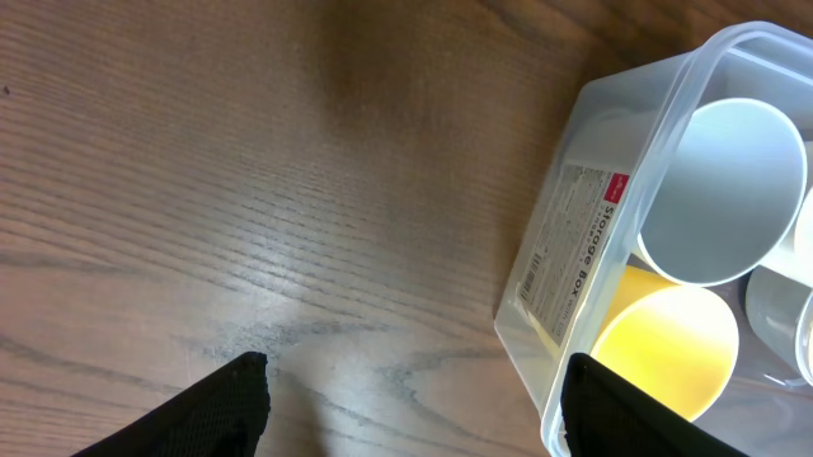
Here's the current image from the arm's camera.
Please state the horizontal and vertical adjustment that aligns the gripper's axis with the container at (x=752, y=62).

right: 0.132m; up: 0.061m

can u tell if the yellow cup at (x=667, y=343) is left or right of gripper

right

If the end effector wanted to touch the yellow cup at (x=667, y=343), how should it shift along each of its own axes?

right: 0.129m; down: 0.069m; forward: 0.088m

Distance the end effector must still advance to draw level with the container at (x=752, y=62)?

0.099m

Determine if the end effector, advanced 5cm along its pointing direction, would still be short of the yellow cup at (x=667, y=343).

yes

